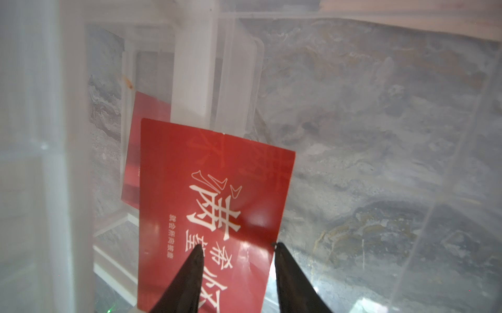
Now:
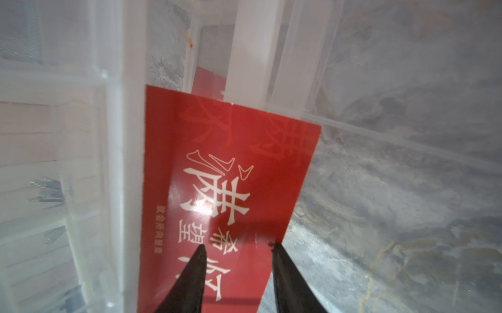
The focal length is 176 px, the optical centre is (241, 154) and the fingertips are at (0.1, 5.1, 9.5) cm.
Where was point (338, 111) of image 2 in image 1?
[273, 132]
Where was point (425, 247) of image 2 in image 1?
[342, 232]
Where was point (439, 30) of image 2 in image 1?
[332, 75]
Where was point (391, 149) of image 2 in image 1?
[313, 161]
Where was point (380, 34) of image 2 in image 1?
[296, 73]
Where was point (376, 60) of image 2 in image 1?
[296, 93]
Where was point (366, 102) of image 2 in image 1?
[293, 125]
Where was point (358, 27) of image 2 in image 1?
[280, 67]
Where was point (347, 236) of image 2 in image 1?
[291, 235]
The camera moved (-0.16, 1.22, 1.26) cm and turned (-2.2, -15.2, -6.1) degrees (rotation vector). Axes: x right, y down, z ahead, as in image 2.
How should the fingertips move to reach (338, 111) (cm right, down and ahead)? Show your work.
Match in image 1: (273, 132)
Lens distortion: small
Corrected for the turn = (273, 132) rotated by (2.2, 15.2, 6.1) degrees = (328, 129)
Parallax in y = 129 − 111 = 18 px
Pixels from centre = 129 − 154 = -25 px
Depth = (focal length × move down − pixels from centre × move ahead) / parallax = (176 × 1.22 − (-25) × 1.26) / 18 = (214.72 − (-31.5)) / 18 = 246.22 / 18 = 13.7 cm
Right of the camera ≈ 7.6 cm
Down from the camera ≈ -3.2 cm
Offset = (right, down, depth) − fingertips = (7.6, -3.2, 13.7) − (0.1, 5.1, 9.5) = (7.5, -8.3, 4.2) cm
Is that point where the fingertips would close? no
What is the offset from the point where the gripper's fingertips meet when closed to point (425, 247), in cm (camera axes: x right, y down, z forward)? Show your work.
Match in image 1: (342, 232)
Lens distortion: small
Corrected for the turn = (342, 232) rotated by (2.2, 15.2, 6.1) degrees = (403, 255)
Parallax in x = 403 − 425 = -22 px
Pixels from centre = 403 − 241 = 162 px
Depth = (focal length × move right − pixels from centre × move ahead) / parallax = (176 × (-0.16) − 162 × 1.26) / (-22) = (-28.16 − 204.12) / (-22) = -232.28 / (-22) = 10.6 cm
Right of the camera ≈ 11.1 cm
Down from the camera ≈ 5.2 cm
Offset = (right, down, depth) − fingertips = (11.1, 5.2, 10.6) − (0.1, 5.1, 9.5) = (11.0, 0.1, 1.1) cm
Is that point where the fingertips would close? no
